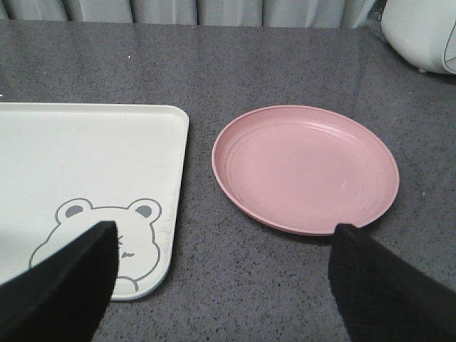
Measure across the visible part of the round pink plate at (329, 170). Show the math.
Physical size ≈ 19.4 cm
Edges: (214, 170), (397, 170)
Size in the image = 397 − 214 = 183 px
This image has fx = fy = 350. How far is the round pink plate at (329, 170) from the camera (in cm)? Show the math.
Distance from the camera = focal length × physical size / size in the image = 350 × 19.4 / 183 = 37.1 cm
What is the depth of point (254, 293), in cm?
30.8
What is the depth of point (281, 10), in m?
0.70
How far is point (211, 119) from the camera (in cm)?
48.4
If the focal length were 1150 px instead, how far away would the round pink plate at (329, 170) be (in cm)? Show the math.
Distance from the camera = focal length × physical size / size in the image = 1150 × 19.4 / 183 = 121.9 cm
